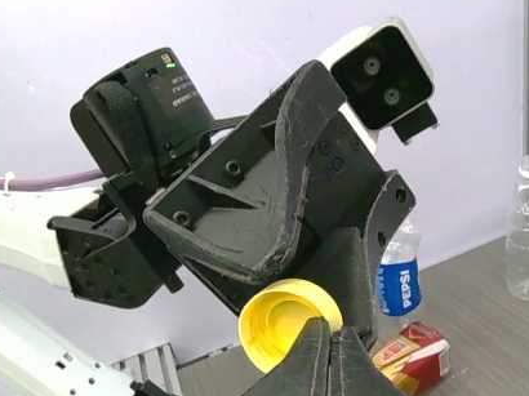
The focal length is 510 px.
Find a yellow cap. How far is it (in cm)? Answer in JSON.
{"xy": [275, 316], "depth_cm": 14.9}
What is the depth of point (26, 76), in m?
0.584
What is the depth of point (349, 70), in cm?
25.0
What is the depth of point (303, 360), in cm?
11.0
